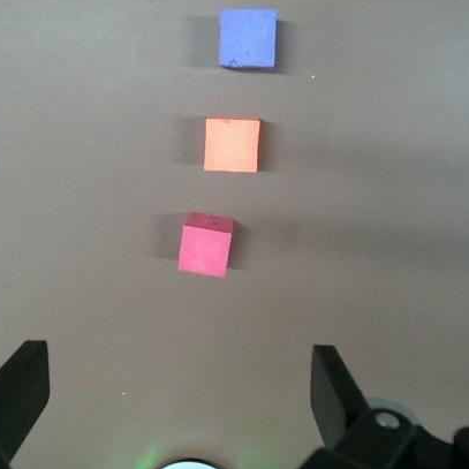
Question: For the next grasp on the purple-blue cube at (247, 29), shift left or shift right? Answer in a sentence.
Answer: The purple-blue cube at (247, 29) is positioned to the gripper's right.

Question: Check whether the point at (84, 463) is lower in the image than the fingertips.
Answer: Yes.

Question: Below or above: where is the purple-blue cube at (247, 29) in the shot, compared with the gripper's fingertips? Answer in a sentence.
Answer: The purple-blue cube at (247, 29) appears above the gripper's fingertips in the shot.

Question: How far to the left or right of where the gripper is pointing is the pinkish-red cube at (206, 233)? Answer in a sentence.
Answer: The sideways correction needed to align the end effector with the pinkish-red cube at (206, 233) is 0.007m to the right.

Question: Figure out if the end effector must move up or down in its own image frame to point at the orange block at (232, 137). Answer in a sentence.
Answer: In image space, the end effector points at the orange block at (232, 137) after moving up.

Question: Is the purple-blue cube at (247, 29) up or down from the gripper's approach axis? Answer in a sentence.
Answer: For pointing at the purple-blue cube at (247, 29), the required vertical shift in the gripper's frame is up.

